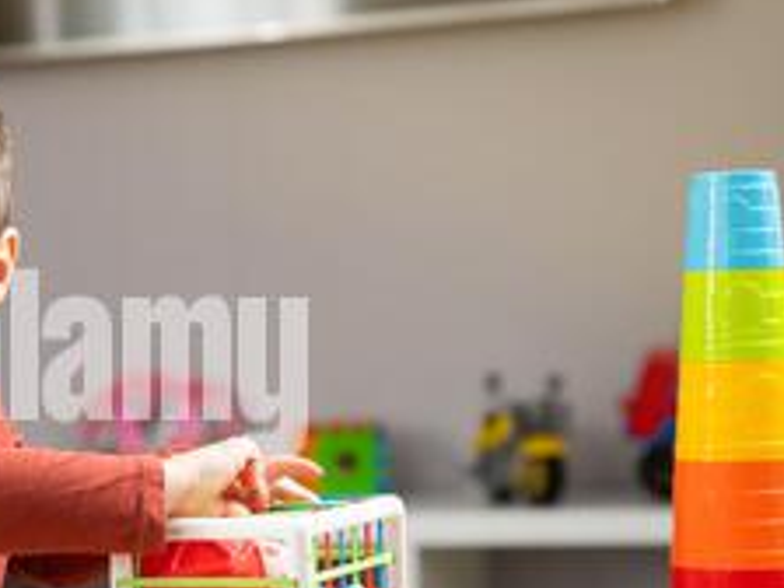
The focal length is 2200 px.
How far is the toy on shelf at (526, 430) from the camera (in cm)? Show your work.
Opposite edges: (496, 370), (496, 504)
Physical size ≈ 17.1 cm
Apparent size = 504 − 370 = 134 px
Distance = focal length × physical size ÷ apparent size = 2200 × 17.1 ÷ 134 = 280.7 cm
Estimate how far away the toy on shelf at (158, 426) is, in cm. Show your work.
Opposite edges: (75, 437), (233, 405)
Physical size ≈ 21.7 cm
Apparent size = √((233 − 75)² + (437 − 405)²) = 161 px
Distance = focal length × physical size ÷ apparent size = 2200 × 21.7 ÷ 161 = 296.5 cm
